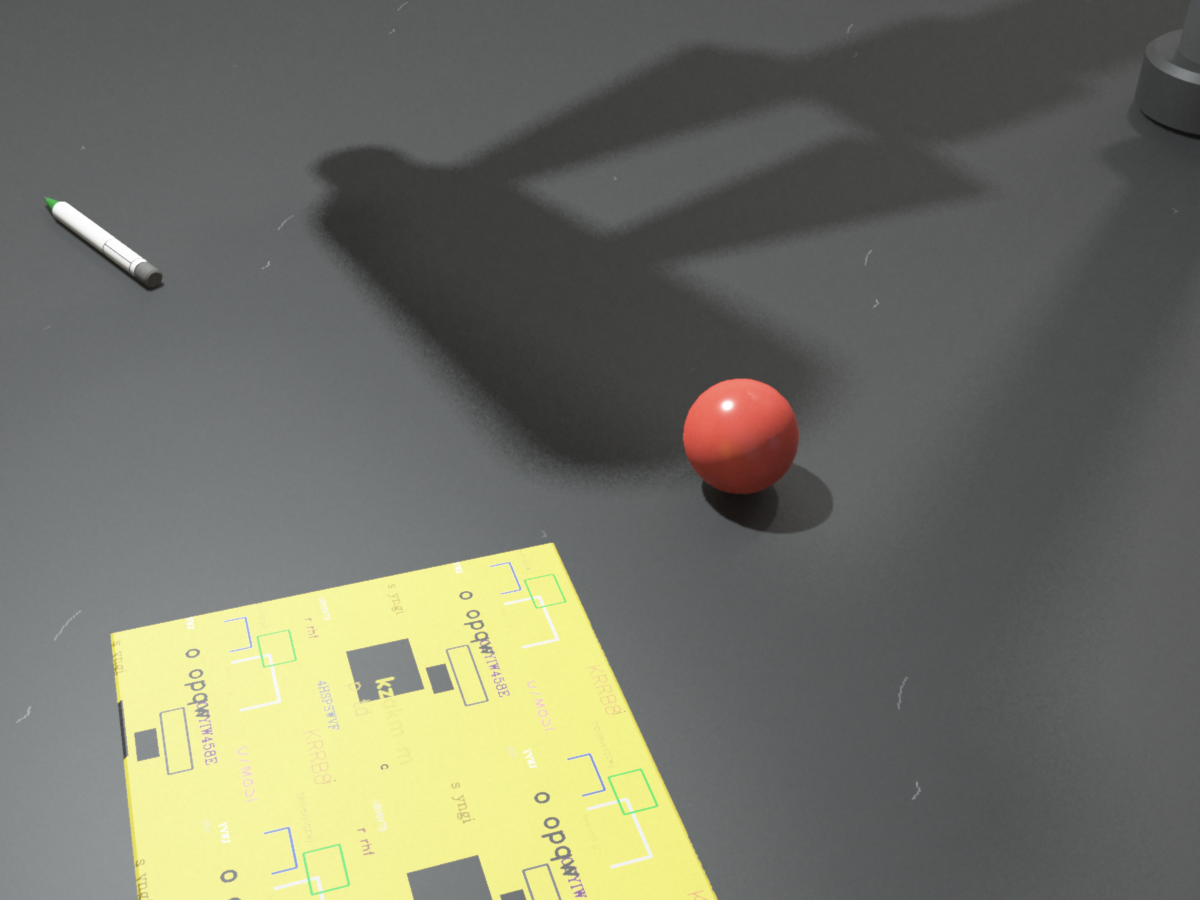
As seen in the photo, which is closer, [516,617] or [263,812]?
[263,812]

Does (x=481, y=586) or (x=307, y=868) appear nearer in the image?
(x=307, y=868)

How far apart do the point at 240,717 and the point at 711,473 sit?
24.5 cm

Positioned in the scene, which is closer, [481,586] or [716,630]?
[481,586]

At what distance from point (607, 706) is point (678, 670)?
0.149 metres

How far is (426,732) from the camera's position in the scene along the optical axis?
345 mm

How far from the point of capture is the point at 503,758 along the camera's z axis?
0.339 meters

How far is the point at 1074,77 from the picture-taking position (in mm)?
878

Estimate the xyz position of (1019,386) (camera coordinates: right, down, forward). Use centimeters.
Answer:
(17.4, -2.6, 63.0)

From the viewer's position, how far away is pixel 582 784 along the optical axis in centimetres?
33.4

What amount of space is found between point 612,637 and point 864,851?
11.4cm

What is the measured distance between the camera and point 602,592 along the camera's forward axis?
52.8cm

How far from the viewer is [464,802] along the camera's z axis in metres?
0.329

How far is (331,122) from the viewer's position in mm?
820

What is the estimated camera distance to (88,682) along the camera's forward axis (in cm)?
49.1

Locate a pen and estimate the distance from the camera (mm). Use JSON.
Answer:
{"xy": [105, 243], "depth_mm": 699}

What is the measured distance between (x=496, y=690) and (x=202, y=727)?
0.221ft

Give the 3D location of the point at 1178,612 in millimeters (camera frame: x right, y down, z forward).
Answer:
(200, 56, 523)
